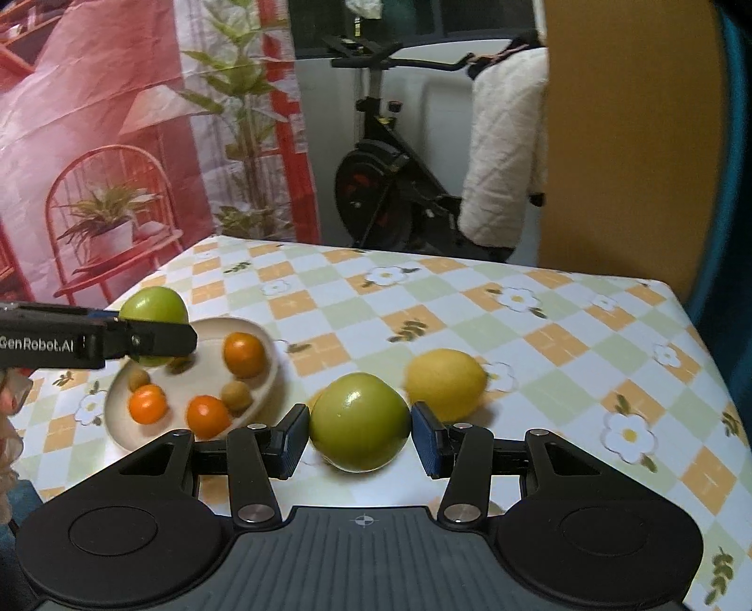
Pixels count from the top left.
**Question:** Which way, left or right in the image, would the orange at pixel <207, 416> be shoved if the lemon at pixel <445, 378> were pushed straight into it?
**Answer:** left

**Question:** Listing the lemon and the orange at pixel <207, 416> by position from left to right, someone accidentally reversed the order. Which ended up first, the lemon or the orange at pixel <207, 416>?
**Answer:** the lemon

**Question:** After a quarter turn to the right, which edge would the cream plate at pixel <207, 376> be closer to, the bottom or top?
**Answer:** top

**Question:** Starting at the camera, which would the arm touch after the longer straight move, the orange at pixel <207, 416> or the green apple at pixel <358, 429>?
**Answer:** the orange

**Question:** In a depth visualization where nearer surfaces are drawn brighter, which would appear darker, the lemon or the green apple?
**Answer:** the lemon

